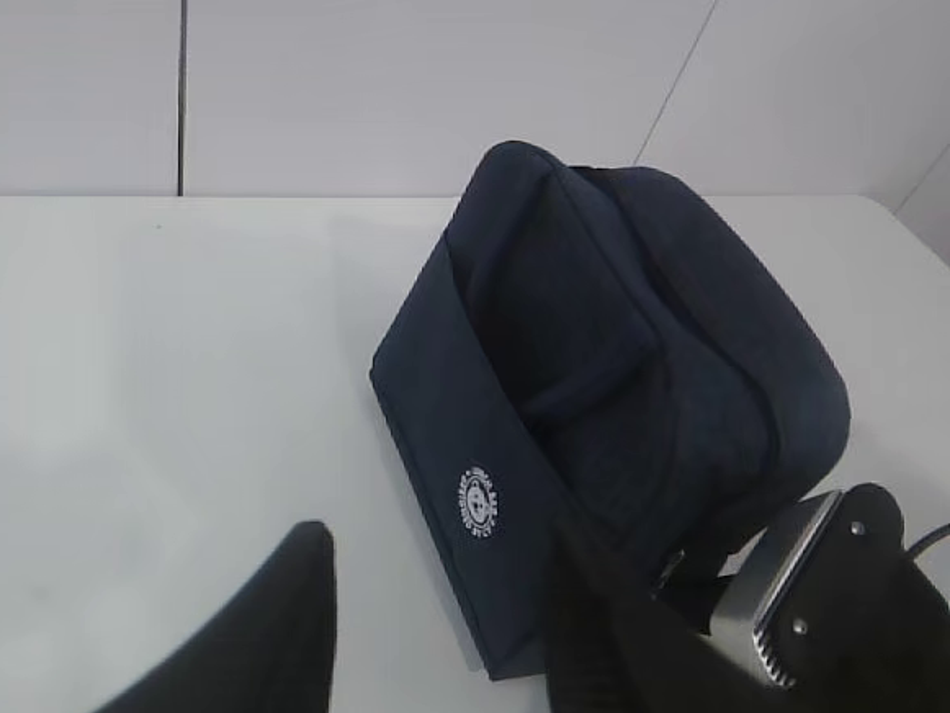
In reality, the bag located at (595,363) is twenty-one centimetres wide.
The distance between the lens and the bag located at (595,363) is thirty-four centimetres.
